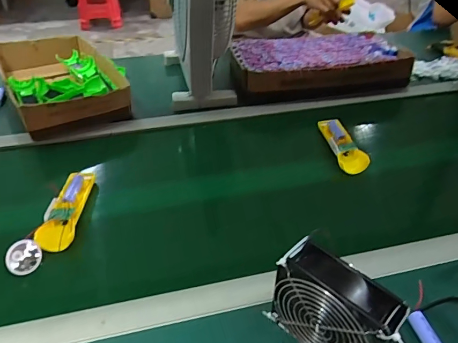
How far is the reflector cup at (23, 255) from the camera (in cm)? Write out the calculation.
Edges: (4, 257), (42, 257)
True span ≈ 5.2 cm
Span in the image = 42 − 4 = 38 px
Focal length ≈ 390 px
Depth = focal length × true span / span in the image = 390 × 5.2 / 38 = 53.4 cm
